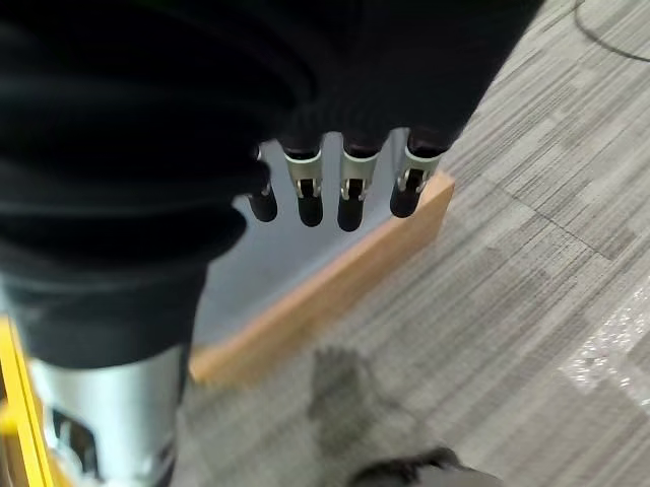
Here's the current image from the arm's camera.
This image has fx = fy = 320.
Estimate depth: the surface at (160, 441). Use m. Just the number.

0.168

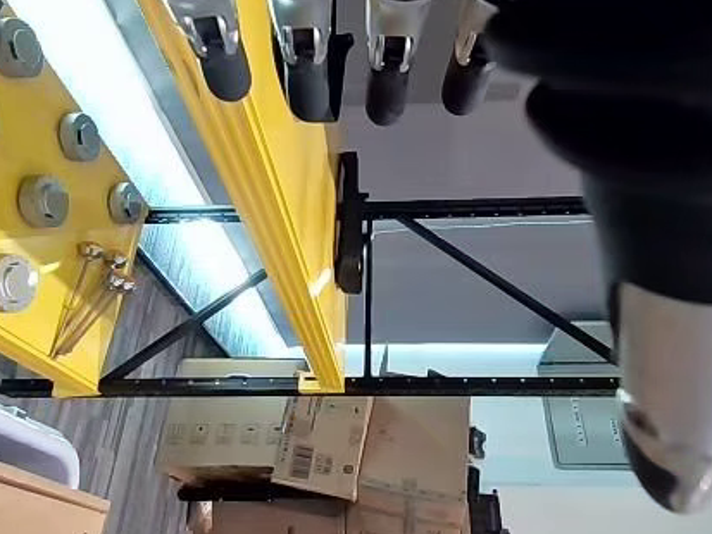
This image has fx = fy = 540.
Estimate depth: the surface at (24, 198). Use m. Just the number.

0.858

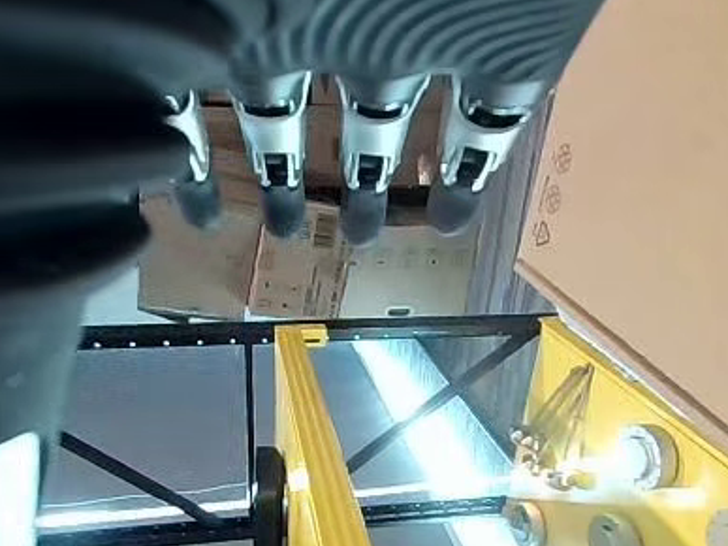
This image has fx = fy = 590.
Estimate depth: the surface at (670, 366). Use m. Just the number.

0.390

